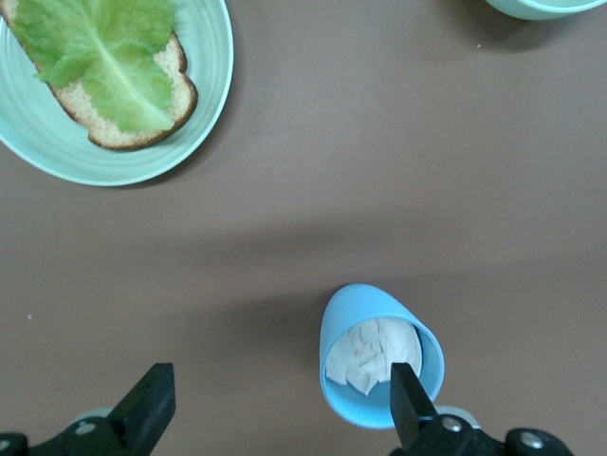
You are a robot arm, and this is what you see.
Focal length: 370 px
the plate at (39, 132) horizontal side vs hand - Left.
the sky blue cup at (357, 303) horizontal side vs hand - Right.
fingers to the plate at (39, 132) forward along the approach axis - 13.3 cm.
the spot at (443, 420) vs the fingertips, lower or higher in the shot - Lower.
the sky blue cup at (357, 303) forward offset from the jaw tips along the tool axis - 10.6 cm.
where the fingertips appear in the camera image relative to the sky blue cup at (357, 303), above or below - Below.
